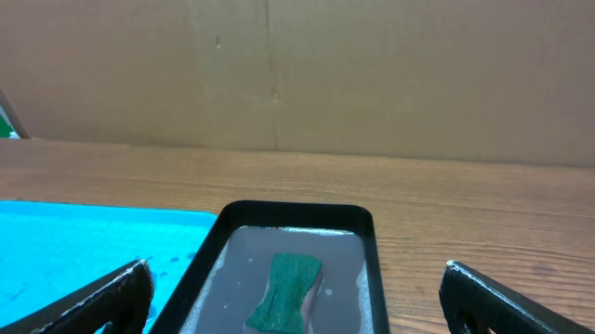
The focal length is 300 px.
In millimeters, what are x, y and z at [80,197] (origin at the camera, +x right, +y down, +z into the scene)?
(-364, 53, 507)

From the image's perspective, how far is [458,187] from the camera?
495 millimetres

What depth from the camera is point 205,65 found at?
0.60m

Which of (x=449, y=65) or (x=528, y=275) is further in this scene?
(x=449, y=65)

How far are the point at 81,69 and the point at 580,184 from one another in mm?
998

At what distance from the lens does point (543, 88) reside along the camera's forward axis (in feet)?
1.64

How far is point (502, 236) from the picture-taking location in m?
0.39

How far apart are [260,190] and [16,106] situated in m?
0.74

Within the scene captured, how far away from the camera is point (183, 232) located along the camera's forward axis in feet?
1.34

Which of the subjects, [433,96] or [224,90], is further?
[224,90]

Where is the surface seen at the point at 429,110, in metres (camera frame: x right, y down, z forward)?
(0.250, -0.102, 0.556)

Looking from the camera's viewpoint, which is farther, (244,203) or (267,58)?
(267,58)

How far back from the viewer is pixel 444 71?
20.43 inches

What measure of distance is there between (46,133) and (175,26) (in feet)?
1.72

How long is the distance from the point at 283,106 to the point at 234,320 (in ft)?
1.38

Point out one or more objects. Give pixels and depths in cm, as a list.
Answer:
- sponge (289,292): 28.8 cm

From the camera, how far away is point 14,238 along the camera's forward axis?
40.6cm

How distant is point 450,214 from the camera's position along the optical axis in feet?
1.41
